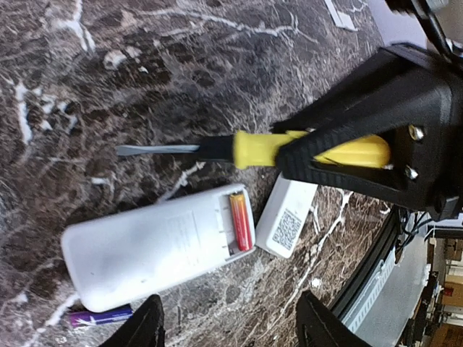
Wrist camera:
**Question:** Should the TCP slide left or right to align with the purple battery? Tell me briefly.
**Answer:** Hmm, left.

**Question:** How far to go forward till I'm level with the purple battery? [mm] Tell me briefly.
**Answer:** Looks like 10 mm.

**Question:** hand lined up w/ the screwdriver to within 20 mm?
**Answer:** no

